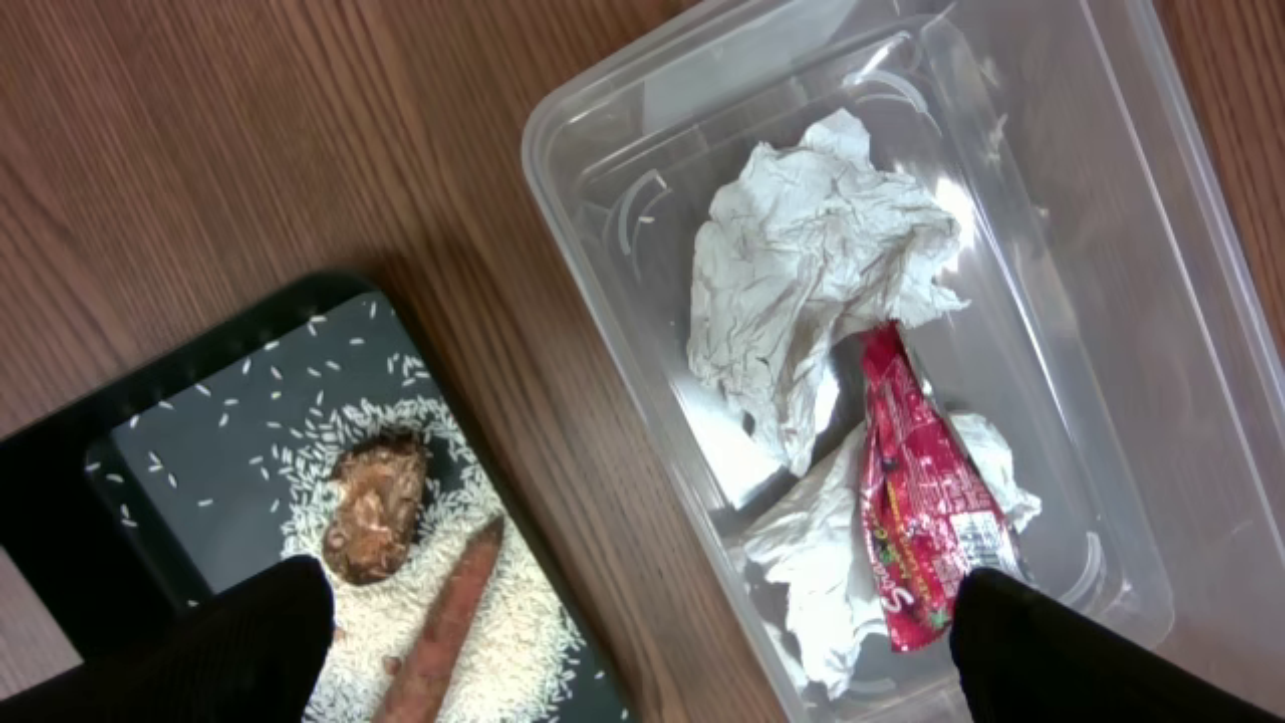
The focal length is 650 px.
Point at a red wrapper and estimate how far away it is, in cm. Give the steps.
Pixel: (938, 533)
Edge pixels: (860, 498), (975, 468)
Size in the image = √((975 - 860)² + (498 - 468)²) = 119 px
Actual size ≈ 4.8 cm
Distance = focal length · actual size / size in the image = 650 · 4.8 / 119 = 26.2 cm
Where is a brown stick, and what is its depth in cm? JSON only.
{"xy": [416, 691], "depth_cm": 28.7}
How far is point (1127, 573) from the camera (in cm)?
32.0
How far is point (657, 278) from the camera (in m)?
0.29
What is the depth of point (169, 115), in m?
0.28
